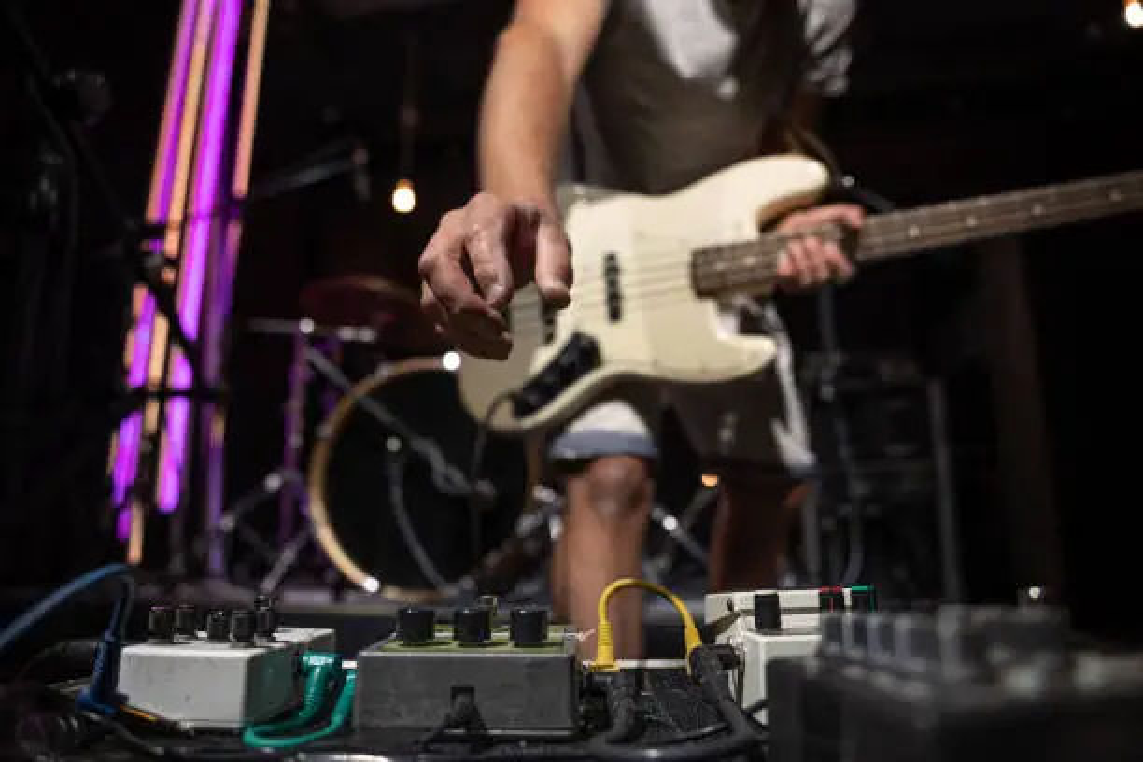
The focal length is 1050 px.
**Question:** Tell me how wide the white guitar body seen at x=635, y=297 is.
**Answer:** 28.7 cm

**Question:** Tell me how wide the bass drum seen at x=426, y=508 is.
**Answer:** 47.8 cm

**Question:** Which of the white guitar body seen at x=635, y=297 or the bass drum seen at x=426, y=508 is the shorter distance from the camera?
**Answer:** the white guitar body

